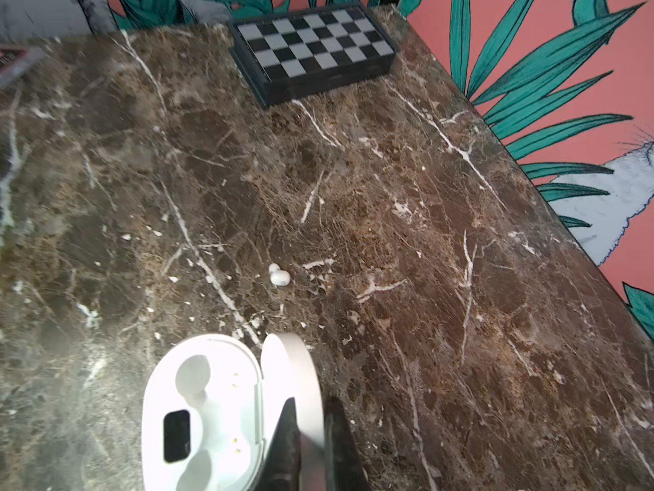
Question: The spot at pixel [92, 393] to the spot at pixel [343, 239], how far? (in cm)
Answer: About 28.8 cm, straight-line.

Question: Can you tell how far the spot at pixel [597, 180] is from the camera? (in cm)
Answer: Roughly 43.3 cm from the viewpoint.

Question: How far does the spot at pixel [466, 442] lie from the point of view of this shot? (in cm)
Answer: Depth: 28.9 cm.

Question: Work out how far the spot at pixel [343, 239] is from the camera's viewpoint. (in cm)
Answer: It's 34.8 cm away.

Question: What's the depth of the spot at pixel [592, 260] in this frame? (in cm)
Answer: Around 46.7 cm.

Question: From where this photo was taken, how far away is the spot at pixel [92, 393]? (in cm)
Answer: 22.7 cm, roughly.

